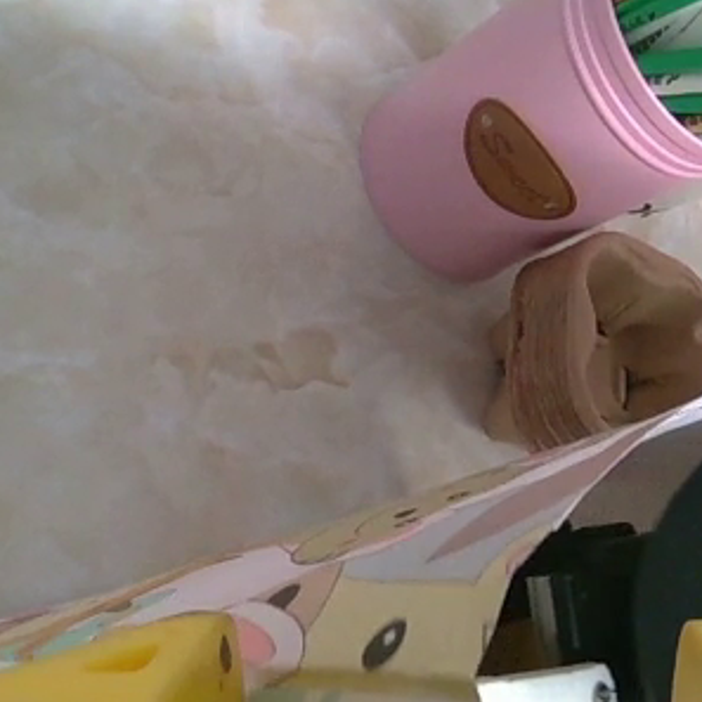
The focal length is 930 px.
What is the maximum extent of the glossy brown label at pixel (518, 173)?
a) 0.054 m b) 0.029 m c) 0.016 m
a)
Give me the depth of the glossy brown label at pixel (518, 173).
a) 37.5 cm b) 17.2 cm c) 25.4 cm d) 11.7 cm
a)
